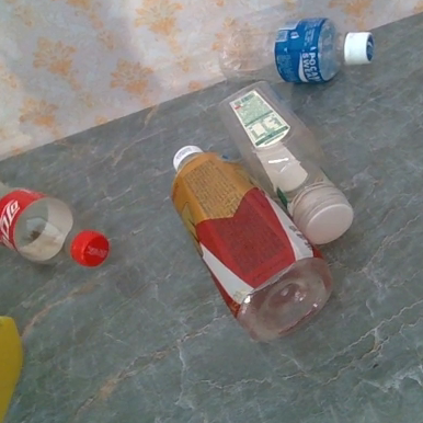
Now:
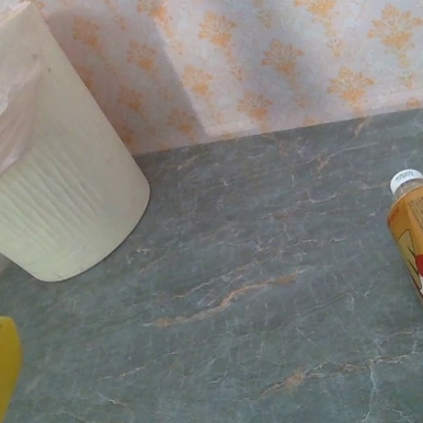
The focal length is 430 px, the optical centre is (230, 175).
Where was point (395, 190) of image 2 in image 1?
[177, 168]
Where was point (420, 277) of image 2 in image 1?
[200, 245]
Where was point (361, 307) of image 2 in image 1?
[164, 291]
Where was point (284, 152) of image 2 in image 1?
[78, 156]
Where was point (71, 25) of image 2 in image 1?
out of view
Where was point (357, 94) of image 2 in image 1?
[141, 85]
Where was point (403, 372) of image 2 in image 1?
[208, 341]
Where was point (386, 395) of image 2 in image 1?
[195, 369]
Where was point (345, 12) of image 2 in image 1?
[106, 2]
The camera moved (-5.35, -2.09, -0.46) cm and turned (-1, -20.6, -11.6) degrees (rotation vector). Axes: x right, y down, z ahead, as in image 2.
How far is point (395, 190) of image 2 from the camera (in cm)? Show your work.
In image 1: (177, 168)
Lens distortion: small
With the camera's turn undone = (177, 168) rotated by (1, 20.6, 11.6) degrees = (336, 165)
Parallax in x = 336 - 395 = -59 px
Pixels from centre = 336 - 230 = 106 px
Depth = (focal length · move right - pixels from centre · move ahead) / parallax = (430 · (-5.35) - 106 · (-0.46)) / (-59) = (-2300.5 - (-48.76)) / (-59) = -2251.74 / (-59) = 38.2 cm
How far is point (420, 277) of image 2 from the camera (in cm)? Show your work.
In image 1: (200, 245)
Lens distortion: small
With the camera's turn undone = (200, 245) rotated by (1, 20.6, 11.6) degrees = (343, 248)
Parallax in x = 343 - 420 = -77 px
Pixels from centre = 343 - 230 = 113 px
Depth = (focal length · move right - pixels from centre · move ahead) / parallax = (430 · (-5.35) - 113 · (-0.46)) / (-77) = (-2300.5 - (-51.98)) / (-77) = -2248.52 / (-77) = 29.2 cm
